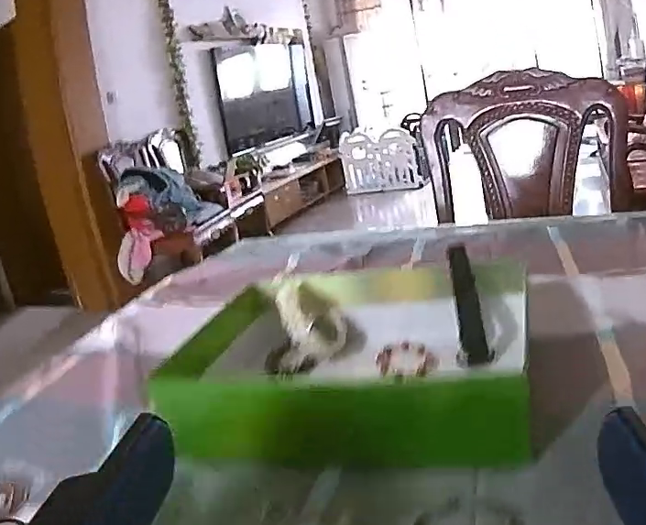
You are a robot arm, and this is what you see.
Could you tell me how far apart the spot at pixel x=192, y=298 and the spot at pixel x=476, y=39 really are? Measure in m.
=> My estimate is 5.458 m.
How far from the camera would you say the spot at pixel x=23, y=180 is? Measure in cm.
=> That's 362.8 cm.
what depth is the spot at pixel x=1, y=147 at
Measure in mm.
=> Its depth is about 3615 mm.
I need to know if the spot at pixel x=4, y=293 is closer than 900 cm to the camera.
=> yes
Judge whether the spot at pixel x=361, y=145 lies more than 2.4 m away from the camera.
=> yes
